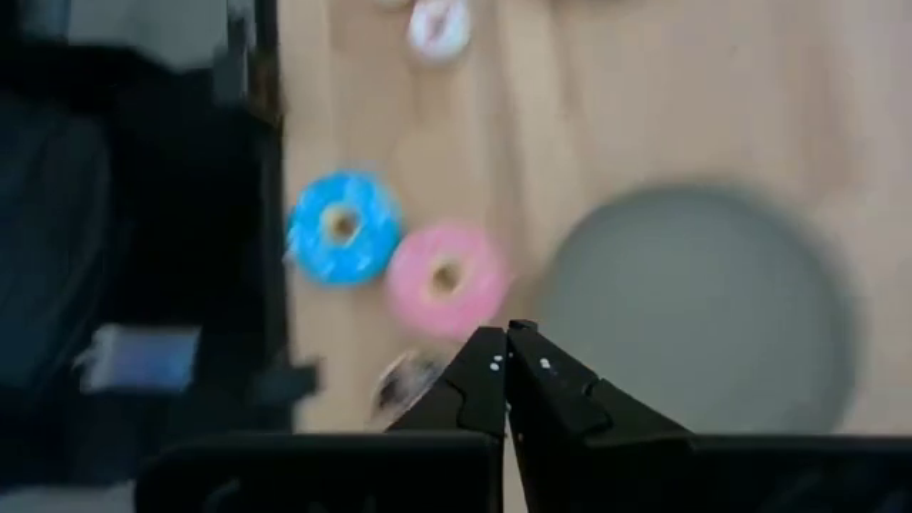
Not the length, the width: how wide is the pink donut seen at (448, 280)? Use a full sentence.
Side to side, the width of the pink donut seen at (448, 280) is about 8.1 centimeters.

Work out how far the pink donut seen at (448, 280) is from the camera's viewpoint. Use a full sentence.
The camera sees the pink donut seen at (448, 280) at a depth of 32.3 centimeters.

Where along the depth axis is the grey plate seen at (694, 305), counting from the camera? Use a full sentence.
Relative to the camera, the grey plate seen at (694, 305) sits at a depth of 31.1 centimeters.

